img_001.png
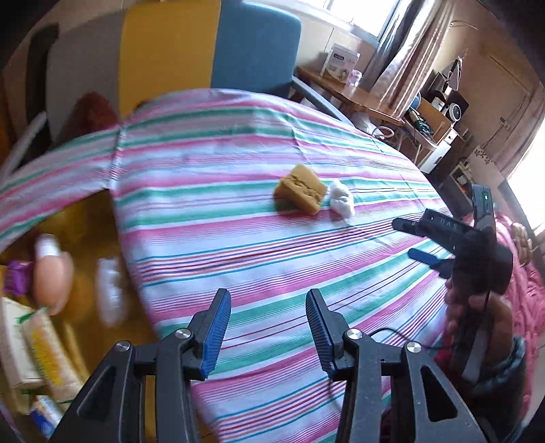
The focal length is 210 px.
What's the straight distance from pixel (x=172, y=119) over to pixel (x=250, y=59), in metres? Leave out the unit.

0.599

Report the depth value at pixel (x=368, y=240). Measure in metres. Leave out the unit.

0.320

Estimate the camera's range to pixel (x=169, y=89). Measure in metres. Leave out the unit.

0.600

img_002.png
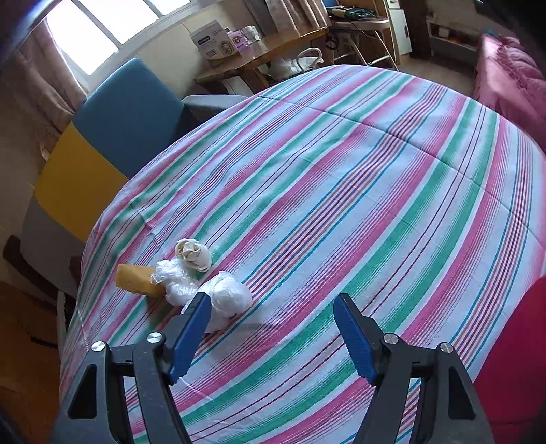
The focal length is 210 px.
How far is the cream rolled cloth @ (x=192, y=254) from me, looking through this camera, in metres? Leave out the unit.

0.216

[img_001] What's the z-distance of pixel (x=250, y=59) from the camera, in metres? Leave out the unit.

0.621

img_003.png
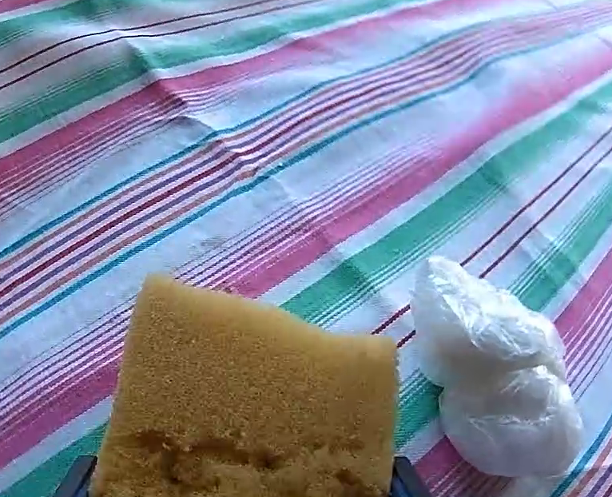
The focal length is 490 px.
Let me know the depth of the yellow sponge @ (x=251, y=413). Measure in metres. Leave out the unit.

0.101

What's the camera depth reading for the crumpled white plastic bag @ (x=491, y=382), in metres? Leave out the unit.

0.115

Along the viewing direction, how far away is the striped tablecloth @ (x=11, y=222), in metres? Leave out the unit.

0.159

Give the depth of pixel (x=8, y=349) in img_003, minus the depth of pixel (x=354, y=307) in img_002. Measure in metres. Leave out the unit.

0.036

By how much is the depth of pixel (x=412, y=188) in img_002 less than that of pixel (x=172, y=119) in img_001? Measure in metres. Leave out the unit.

0.148

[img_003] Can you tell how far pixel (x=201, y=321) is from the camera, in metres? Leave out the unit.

0.108

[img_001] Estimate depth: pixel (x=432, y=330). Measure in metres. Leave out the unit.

0.250

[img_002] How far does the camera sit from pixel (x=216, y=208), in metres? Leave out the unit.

0.268

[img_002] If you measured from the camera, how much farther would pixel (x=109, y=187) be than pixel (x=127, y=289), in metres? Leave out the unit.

0.444

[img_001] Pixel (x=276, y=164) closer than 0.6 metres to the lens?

Yes.

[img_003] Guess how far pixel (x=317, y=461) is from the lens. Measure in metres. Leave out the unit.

0.100

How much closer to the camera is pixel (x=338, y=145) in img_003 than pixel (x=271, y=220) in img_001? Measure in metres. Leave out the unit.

0.090

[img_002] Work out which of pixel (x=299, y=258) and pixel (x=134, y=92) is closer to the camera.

pixel (x=299, y=258)

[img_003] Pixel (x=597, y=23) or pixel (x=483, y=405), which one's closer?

pixel (x=483, y=405)

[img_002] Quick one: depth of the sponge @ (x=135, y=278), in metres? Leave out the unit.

0.206

